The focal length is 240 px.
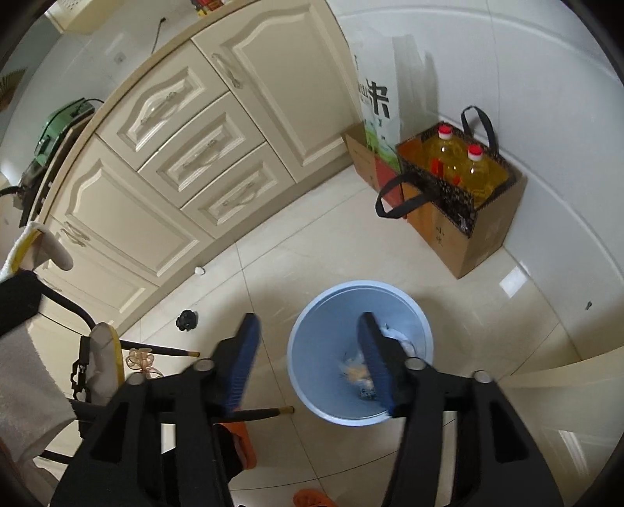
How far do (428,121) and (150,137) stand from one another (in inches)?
31.95

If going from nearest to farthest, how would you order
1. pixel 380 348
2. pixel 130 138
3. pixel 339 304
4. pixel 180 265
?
pixel 380 348 → pixel 339 304 → pixel 130 138 → pixel 180 265

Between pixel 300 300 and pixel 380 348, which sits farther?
pixel 300 300

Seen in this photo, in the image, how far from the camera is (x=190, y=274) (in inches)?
41.95

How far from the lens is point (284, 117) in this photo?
2.353ft

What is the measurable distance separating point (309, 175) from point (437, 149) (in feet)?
1.789

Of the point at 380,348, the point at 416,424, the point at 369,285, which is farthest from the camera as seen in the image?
the point at 369,285

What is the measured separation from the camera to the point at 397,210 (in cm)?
45.2

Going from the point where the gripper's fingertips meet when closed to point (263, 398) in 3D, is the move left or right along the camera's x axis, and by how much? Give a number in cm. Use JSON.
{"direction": "left", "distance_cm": 13.5}

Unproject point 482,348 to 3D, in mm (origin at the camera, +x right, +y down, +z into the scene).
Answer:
(456, 240, 467)

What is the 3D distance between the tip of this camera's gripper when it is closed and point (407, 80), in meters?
0.534

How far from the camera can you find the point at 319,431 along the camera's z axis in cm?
54.0

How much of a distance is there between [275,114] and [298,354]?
2.355 feet

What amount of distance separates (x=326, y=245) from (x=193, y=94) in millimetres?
677

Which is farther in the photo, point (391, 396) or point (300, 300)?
point (300, 300)

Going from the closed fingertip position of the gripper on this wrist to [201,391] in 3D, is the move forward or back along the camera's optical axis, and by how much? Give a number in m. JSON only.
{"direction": "back", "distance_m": 0.070}

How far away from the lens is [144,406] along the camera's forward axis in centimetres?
4.9

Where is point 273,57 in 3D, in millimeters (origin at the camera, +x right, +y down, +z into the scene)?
(-103, -607, 542)

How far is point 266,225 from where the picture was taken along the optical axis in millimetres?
1008

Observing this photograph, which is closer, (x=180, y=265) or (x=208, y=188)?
(x=208, y=188)

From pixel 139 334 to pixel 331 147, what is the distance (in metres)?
1.369

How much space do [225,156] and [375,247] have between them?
0.591 meters

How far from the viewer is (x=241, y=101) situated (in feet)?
2.037

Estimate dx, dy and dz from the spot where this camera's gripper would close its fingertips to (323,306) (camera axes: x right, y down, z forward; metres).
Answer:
(0.031, 0.060, 0.330)

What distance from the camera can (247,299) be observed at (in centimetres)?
86.9

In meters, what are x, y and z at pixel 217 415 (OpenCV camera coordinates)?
(-0.029, 0.051, 0.061)

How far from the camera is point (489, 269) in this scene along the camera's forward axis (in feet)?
1.797
